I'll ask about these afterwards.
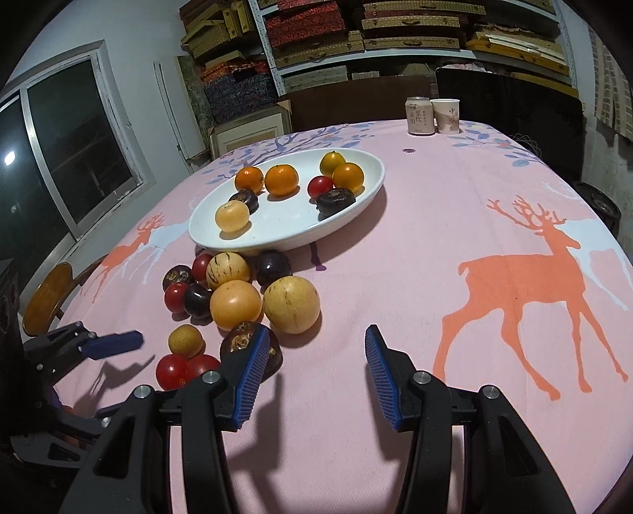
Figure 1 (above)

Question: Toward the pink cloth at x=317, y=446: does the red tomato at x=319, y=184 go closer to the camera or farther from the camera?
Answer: closer

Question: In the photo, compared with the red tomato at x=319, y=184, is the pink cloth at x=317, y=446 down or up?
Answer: down

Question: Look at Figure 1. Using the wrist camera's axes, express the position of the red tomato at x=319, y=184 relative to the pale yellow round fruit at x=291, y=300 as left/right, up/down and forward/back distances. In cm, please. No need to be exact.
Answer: 2 centimeters to the right, 12 centimeters up and 12 centimeters forward

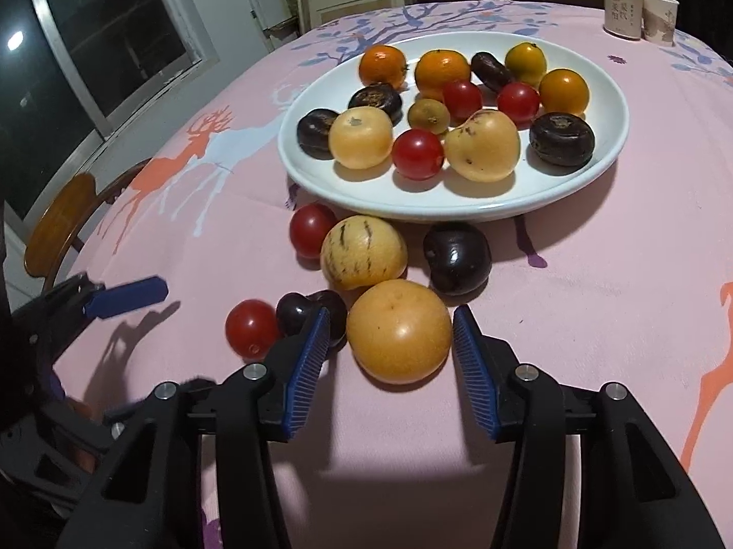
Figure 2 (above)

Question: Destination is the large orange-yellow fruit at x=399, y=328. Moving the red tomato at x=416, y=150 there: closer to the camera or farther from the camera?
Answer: closer

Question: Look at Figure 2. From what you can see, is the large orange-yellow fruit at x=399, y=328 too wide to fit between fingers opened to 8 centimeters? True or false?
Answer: false

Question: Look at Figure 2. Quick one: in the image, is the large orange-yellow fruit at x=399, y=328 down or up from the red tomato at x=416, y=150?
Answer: down

